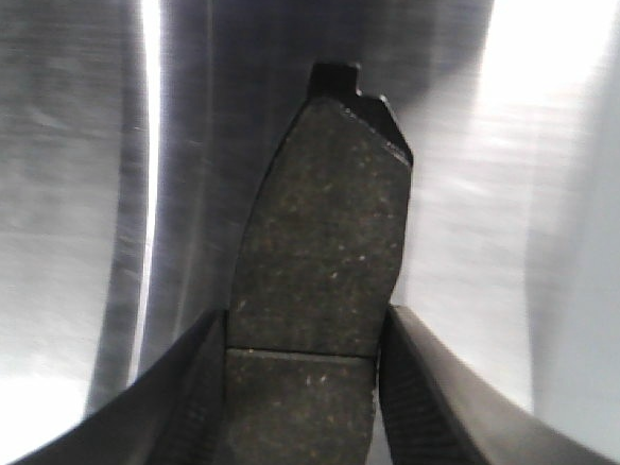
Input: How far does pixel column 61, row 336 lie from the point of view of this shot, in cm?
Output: 22.3 cm
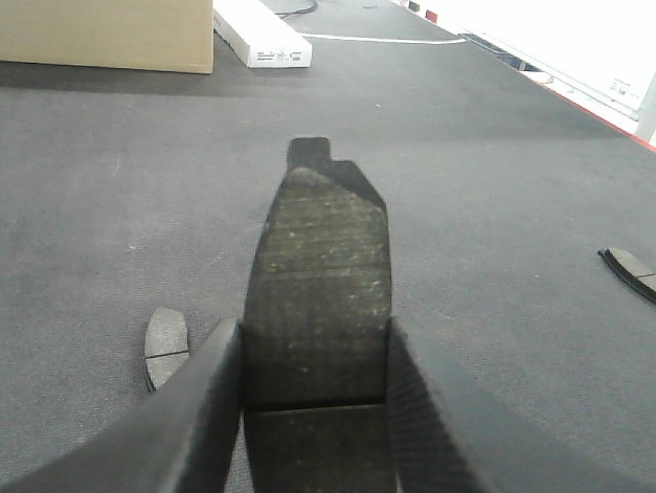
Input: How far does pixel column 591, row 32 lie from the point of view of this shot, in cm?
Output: 110.9 cm
